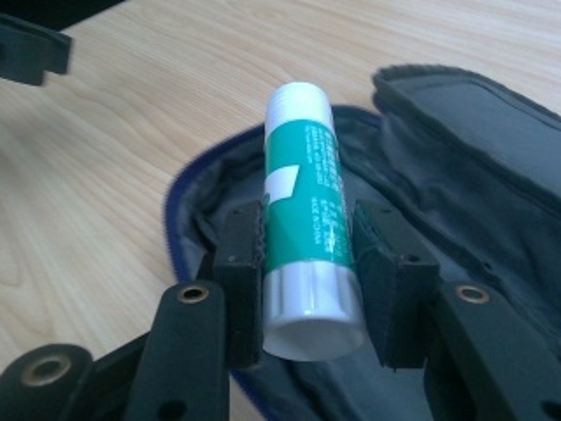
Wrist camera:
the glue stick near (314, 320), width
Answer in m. Edge to edge, the glue stick near (314, 320) spans 0.019 m.
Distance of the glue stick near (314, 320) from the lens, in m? The depth of the glue stick near (314, 320) is 0.074 m.
